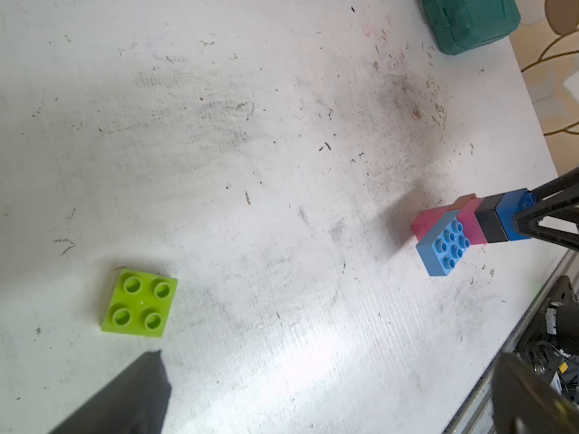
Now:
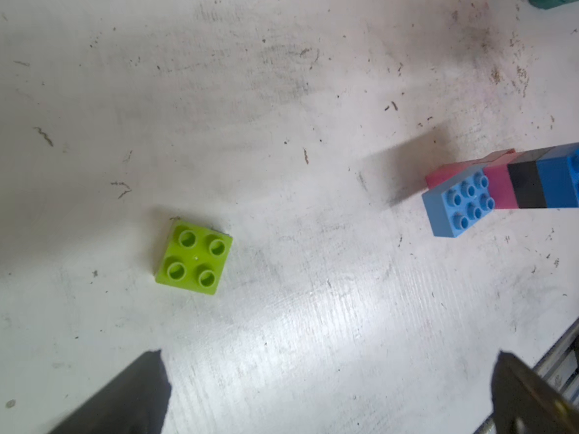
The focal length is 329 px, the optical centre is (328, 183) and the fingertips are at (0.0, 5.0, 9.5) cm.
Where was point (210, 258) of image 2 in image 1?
[155, 301]
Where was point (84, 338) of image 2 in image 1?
[26, 398]
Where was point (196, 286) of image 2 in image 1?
[143, 330]
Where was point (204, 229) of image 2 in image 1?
[149, 275]
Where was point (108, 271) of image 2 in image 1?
[52, 326]
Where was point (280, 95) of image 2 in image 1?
[219, 145]
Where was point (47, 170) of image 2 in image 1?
out of view
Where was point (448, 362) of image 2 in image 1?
[401, 379]
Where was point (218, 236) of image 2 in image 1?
[163, 280]
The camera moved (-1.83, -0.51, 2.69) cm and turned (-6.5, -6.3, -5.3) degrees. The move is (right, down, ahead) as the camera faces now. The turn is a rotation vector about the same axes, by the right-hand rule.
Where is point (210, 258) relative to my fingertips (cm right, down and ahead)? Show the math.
Match in image 1: (155, 301)
Lens distortion: small, but non-square pixels can throw off triangulation
Depth ≈ 18.3 cm
Right of the camera ≈ -6.6 cm
Down from the camera ≈ 3.9 cm
Offset = (right, down, depth) - fingertips = (-6.6, 3.9, 18.3) - (0.0, 5.0, 9.5) = (-6.6, -1.1, 8.8) cm
Between the fingers? no
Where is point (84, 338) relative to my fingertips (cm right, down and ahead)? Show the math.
Match in image 1: (26, 398)
Lens distortion: small, but non-square pixels can throw off triangulation
Depth ≈ 16.8 cm
Right of the camera ≈ -12.6 cm
Down from the camera ≈ 7.4 cm
Offset = (right, down, depth) - fingertips = (-12.6, 7.4, 16.8) - (0.0, 5.0, 9.5) = (-12.6, 2.4, 7.3) cm
Between the fingers? no
